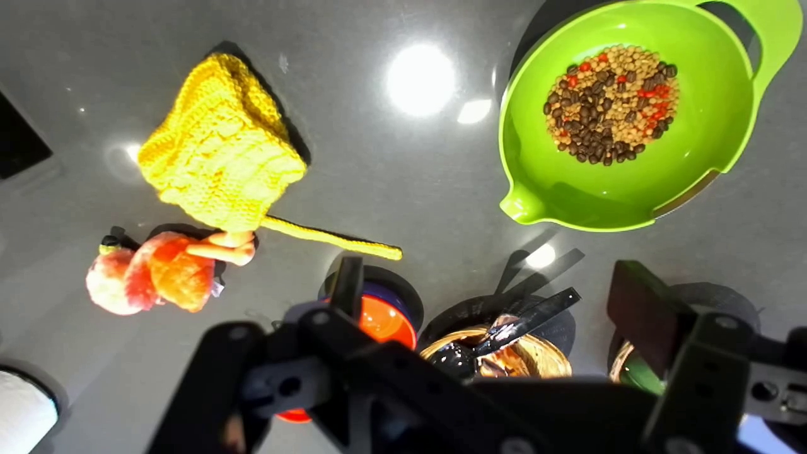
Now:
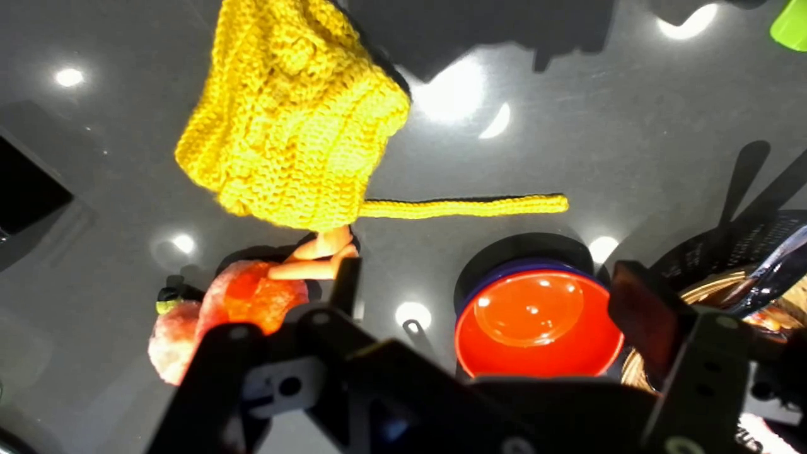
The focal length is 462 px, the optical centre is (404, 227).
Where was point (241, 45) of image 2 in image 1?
[195, 109]
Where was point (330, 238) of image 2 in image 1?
[235, 236]
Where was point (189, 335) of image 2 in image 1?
[119, 275]
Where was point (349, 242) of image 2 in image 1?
[249, 241]
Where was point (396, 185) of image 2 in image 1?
[290, 211]
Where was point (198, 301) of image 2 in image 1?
[131, 251]
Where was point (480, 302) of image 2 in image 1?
hidden
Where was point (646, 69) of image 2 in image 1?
[462, 189]
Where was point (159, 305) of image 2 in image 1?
[101, 247]
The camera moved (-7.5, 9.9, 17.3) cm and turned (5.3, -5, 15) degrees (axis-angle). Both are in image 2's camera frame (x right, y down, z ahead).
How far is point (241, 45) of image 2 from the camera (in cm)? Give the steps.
In image 1: (195, 109)
Lens distortion: small
Without the rotation = (195, 109) rotated by (-5.3, 5, -15) degrees = (227, 206)
Parallax in y = 206 - 45 = 161 px
Pixels from centre = 206 - 227 = -21 px
Depth = (focal length · move down - pixels from centre · move ahead) / parallax = (462 · 9.9 - (-21) · 17.3) / 161 = (4573.8 - (-363.3)) / 161 = 4937.1 / 161 = 30.7 cm
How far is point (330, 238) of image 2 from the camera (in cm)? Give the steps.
In image 1: (235, 236)
Lens distortion: small
Without the rotation = (235, 236) rotated by (-5.3, 5, -15) degrees = (291, 315)
Parallax in y = 315 - 238 = 77 px
Pixels from centre = 315 - 227 = 88 px
Depth = (focal length · move down - pixels from centre · move ahead) / parallax = (462 · 9.9 - 88 · 17.3) / 77 = (4573.8 - 1522.4) / 77 = 3051.4 / 77 = 39.6 cm
